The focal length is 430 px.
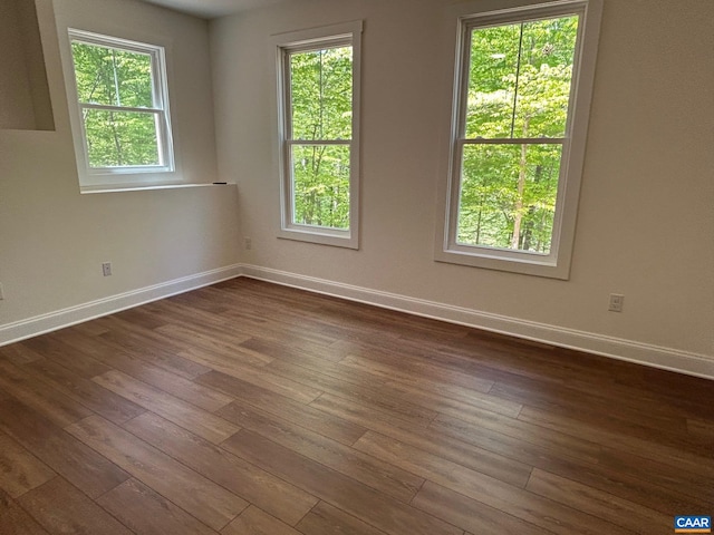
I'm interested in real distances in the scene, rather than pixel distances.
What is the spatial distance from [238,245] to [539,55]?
133 inches

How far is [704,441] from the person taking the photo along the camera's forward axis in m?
2.05

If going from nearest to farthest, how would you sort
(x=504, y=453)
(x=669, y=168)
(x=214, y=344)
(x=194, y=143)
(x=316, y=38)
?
(x=504, y=453) → (x=669, y=168) → (x=214, y=344) → (x=316, y=38) → (x=194, y=143)

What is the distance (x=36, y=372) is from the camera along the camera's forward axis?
2.62 m

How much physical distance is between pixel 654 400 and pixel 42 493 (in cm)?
301

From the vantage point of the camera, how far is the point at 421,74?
127 inches

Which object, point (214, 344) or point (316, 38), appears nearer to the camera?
point (214, 344)

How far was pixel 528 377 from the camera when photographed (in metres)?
2.65

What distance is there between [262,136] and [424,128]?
1741 millimetres

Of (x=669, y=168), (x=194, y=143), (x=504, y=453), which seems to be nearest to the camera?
(x=504, y=453)

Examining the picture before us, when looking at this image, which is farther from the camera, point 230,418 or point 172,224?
point 172,224

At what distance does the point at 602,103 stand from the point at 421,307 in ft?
6.40

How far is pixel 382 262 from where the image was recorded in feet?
12.4

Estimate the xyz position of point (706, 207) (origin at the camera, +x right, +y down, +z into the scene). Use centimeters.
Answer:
(206, -35, 251)

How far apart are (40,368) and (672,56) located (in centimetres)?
424

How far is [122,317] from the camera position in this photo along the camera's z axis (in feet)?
11.7

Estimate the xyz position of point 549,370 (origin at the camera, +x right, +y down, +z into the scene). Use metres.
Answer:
(1.23, 0.66, 2.73)

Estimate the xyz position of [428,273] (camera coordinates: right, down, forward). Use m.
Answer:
(0.60, 0.05, 3.54)

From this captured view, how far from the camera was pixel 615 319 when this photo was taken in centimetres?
289

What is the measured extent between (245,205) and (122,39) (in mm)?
1784

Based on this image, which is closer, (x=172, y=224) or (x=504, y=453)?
(x=504, y=453)

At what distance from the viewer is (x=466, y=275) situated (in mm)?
3389

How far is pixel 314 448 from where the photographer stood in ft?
6.48
